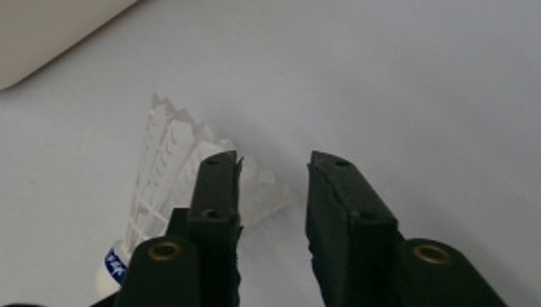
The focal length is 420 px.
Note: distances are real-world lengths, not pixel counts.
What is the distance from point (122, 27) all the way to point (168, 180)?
16.2cm

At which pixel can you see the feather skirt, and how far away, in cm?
(162, 163), 11.3 cm

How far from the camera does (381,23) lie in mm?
204

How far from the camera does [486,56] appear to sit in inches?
7.29

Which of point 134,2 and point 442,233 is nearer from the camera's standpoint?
point 442,233

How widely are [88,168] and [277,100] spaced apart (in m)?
0.099

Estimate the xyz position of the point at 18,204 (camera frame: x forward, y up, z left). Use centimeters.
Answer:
(19.6, -2.6, 12.7)

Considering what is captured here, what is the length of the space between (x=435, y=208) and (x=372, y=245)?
95 millimetres

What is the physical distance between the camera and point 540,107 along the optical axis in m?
0.171

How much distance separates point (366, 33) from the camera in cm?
20.3

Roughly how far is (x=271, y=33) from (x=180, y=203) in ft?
0.423

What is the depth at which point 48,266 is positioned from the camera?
17.8cm

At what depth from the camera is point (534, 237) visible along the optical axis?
15.0cm

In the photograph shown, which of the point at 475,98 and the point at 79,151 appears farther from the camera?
the point at 79,151

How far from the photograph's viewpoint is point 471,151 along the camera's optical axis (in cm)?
16.8

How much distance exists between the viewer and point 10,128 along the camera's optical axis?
0.221 meters

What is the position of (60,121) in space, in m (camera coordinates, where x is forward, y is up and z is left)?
(0.216, 0.018, 0.115)

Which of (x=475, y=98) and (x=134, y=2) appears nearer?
(x=475, y=98)
